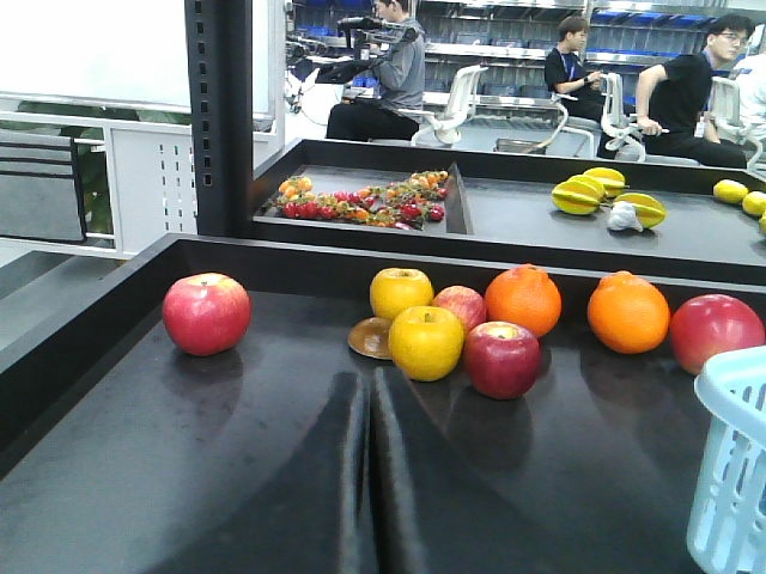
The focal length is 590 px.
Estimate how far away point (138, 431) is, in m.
0.529
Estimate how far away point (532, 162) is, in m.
1.519
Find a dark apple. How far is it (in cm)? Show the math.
Pixel: (500, 353)
Edges: (463, 360), (540, 360)
Apparent size = 540 - 463 = 77 px
Real size ≈ 7.7 cm
Depth = focal length × real size / apparent size = 590 × 7.7 / 77 = 59.0 cm
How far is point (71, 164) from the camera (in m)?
1.523
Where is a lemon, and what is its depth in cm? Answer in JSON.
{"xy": [727, 190], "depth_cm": 140.9}
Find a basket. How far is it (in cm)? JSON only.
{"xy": [727, 523], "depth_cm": 38.5}
